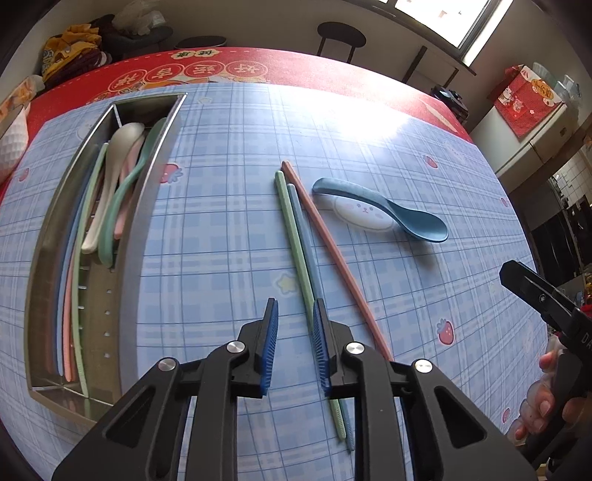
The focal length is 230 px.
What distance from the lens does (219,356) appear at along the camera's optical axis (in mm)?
70

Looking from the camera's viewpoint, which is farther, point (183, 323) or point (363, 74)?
point (363, 74)

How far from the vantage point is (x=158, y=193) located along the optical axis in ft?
0.542

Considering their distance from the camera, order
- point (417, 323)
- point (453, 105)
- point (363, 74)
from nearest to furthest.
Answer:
1. point (417, 323)
2. point (363, 74)
3. point (453, 105)

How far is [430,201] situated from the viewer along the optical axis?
0.245m

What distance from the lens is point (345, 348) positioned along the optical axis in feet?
0.250

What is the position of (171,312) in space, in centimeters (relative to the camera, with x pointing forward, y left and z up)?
(13.3, 8.2, -4.5)

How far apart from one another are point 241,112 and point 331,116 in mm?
119

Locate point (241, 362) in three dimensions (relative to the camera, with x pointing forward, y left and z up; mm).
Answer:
(72, 19, -41)

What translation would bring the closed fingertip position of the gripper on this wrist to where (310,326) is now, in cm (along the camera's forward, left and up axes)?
(2.2, -1.1, -2.2)

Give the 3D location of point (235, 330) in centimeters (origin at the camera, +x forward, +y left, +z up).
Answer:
(14.0, 3.9, -5.5)

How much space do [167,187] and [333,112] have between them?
0.771 ft

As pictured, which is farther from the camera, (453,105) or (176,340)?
(453,105)

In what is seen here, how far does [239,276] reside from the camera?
0.155 m

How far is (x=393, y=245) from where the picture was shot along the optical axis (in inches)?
7.85

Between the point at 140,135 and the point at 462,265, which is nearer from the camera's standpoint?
the point at 140,135

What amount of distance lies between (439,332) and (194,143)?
30.1 cm

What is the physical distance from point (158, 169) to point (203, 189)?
0.143ft

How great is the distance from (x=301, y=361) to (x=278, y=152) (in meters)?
0.187

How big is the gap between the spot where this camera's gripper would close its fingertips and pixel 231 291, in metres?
0.047

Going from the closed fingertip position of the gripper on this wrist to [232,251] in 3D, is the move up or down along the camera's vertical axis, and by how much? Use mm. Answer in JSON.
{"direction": "up", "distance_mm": 31}

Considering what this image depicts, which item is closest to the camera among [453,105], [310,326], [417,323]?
[310,326]

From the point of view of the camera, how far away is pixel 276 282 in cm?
16.0

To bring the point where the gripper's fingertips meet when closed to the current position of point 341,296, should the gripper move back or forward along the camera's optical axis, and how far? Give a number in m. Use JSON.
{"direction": "forward", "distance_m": 0.036}

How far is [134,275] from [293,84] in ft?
1.095

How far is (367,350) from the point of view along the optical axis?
75mm

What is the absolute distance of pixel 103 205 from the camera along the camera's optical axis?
0.140 meters
